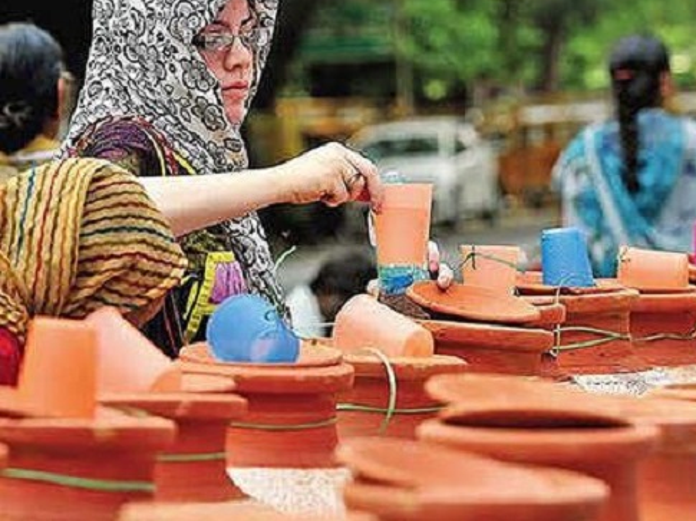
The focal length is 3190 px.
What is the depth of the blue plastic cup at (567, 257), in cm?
574.5
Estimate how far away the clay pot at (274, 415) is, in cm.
415.2
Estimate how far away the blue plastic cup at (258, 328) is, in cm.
421.2
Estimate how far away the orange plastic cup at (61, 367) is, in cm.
354.7
